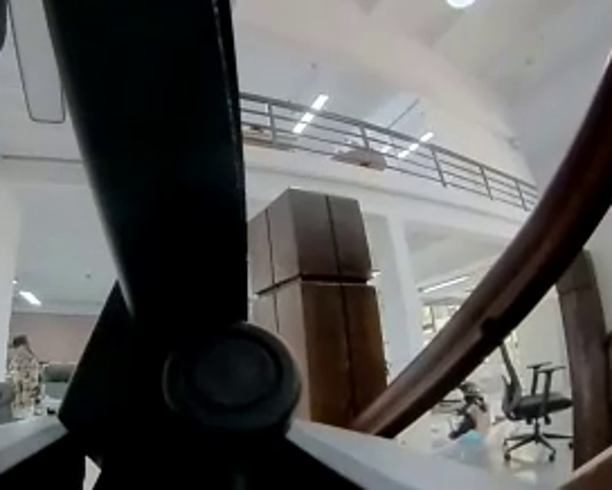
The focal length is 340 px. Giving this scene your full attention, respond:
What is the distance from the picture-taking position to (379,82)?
4.264 metres

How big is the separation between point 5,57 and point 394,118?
14.485 ft

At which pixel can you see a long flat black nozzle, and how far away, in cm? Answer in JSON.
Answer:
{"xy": [149, 183], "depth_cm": 6.1}

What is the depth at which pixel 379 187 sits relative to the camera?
143.92 inches

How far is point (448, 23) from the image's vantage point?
435.4 cm

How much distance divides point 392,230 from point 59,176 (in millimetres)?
3136

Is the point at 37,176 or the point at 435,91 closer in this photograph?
the point at 37,176

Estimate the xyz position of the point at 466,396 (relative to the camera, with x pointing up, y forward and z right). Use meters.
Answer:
(-1.573, 3.600, 1.808)

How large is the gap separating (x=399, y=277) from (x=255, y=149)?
1.842 meters

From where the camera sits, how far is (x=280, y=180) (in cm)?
305.7

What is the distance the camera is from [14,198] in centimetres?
226.7

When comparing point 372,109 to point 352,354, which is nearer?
point 352,354

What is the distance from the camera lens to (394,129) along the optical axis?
466.9 centimetres

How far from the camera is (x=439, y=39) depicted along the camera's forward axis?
14.634 ft

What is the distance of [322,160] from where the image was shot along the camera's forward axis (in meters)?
3.364

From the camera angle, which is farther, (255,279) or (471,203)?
(471,203)

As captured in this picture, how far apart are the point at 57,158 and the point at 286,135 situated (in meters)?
2.344

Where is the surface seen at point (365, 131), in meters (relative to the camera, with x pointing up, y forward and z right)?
(1.393, 4.314, 0.777)
